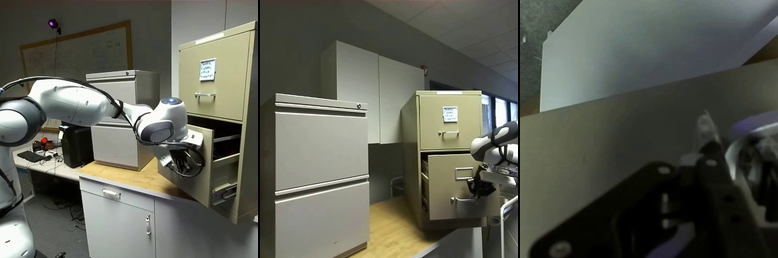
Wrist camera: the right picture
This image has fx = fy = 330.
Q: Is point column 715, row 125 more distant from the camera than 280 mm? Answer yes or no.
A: no
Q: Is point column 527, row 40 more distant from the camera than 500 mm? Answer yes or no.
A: yes
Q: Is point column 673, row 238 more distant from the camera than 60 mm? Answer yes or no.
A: yes
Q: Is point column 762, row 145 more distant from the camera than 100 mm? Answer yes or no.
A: yes
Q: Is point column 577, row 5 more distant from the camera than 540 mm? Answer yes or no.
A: yes
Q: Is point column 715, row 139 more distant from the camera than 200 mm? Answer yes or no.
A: no
